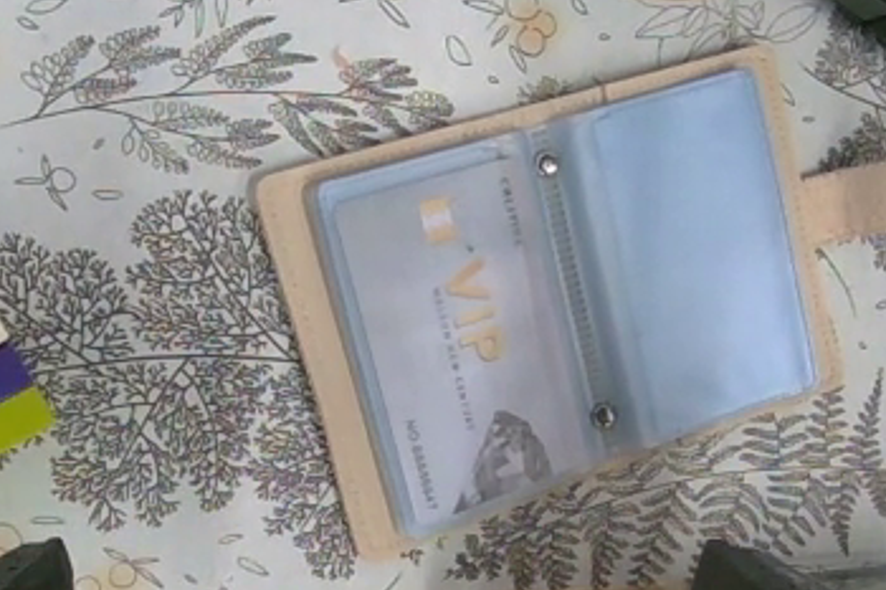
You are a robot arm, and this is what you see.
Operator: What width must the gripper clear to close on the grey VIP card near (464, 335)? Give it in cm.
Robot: 5.6 centimetres
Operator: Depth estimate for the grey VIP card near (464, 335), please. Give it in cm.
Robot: 28.6 centimetres
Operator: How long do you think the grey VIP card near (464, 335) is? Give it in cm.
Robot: 8.7 centimetres
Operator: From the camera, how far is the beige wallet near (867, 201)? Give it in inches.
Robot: 12.7 inches
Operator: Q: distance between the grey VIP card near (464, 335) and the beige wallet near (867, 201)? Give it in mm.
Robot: 134 millimetres
